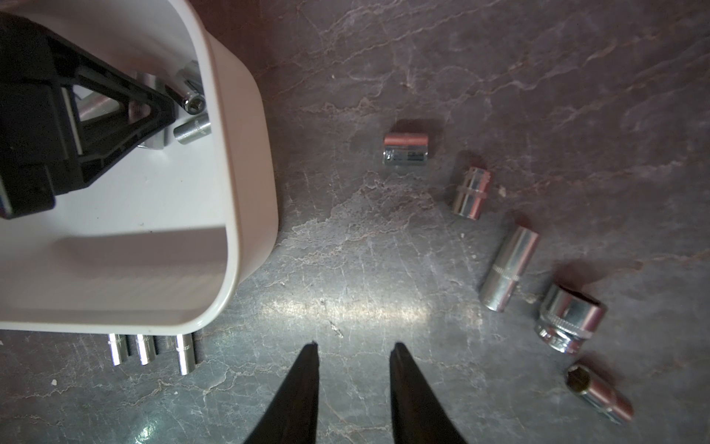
to get centred horizontally in the frame, the thin socket at (514,256) needs to go left.
With respect to the short socket at (573,313), the fingertips show up on the left side of the frame.
